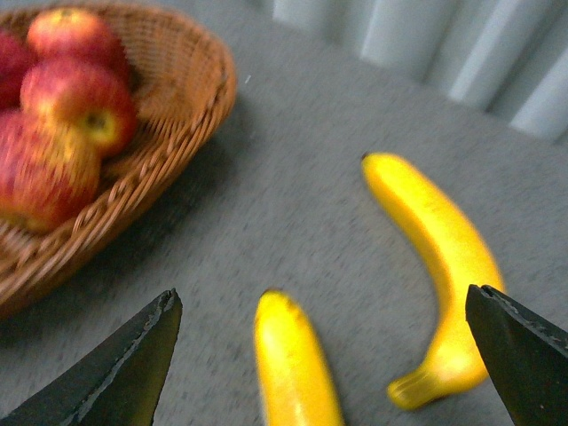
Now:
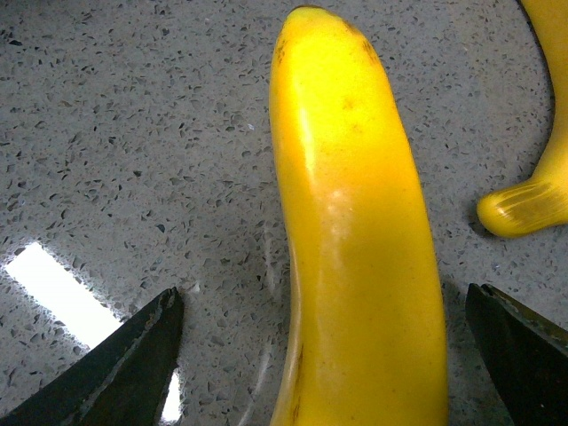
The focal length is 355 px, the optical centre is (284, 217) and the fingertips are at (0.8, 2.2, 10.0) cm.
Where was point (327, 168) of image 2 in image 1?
[281, 389]
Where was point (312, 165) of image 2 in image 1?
[274, 388]
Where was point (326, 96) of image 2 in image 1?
[280, 349]
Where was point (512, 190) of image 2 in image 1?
[405, 377]
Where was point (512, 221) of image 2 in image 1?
[405, 400]
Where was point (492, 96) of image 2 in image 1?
[397, 306]
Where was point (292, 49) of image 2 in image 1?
[263, 320]
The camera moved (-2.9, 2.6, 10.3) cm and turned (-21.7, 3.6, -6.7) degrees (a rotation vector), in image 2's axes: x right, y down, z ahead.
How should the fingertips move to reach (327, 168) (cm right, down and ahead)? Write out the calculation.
Match in image 1: (281, 389)
Lens distortion: small
With the camera's turn undone = (281, 389) rotated by (21.7, -3.6, 6.7) degrees = (249, 241)
Parallax in x = 249 − 327 = -78 px
Pixels from centre = 249 − 284 = -35 px
Depth = (focal length × move right − pixels from centre × move ahead) ÷ parallax = (355 × (-2.9) − (-35) × 10.3) ÷ (-78) = (-1029.5 − (-360.5)) ÷ (-78) = -669 ÷ (-78) = 8.6 cm
Right of the camera = (x − centre x) × depth ÷ focal length = (327 − 284) × 8.6 ÷ 355 = 1.0 cm
Down from the camera = (y − centre y) × depth ÷ focal length = (168 − 217) × 8.6 ÷ 355 = -1.2 cm
Offset = (right, down, depth) − fingertips = (1.0, -1.2, 8.6) − (0.8, 2.2, 10.0) = (0.2, -3.4, -1.4) cm
Between the fingers? no
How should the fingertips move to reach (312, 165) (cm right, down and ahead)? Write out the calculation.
Match in image 1: (274, 388)
Lens distortion: small
With the camera's turn undone = (274, 388) rotated by (21.7, -3.6, 6.7) degrees = (243, 239)
Parallax in y = 239 − 165 = 74 px
Pixels from centre = 239 − 217 = 22 px
Depth = (focal length × move down − pixels from centre × move ahead) ÷ parallax = (355 × 2.6 − 22 × 10.3) ÷ 74 = (923 − 226.6) ÷ 74 = 696.4 ÷ 74 = 9.4 cm
Right of the camera = (x − centre x) × depth ÷ focal length = (312 − 284) × 9.4 ÷ 355 = 0.7 cm
Down from the camera = (y − centre y) × depth ÷ focal length = (165 − 217) × 9.4 ÷ 355 = -1.4 cm
Offset = (right, down, depth) − fingertips = (0.7, -1.4, 9.4) − (0.8, 2.2, 10.0) = (-0.1, -3.6, -0.6) cm
Between the fingers? no
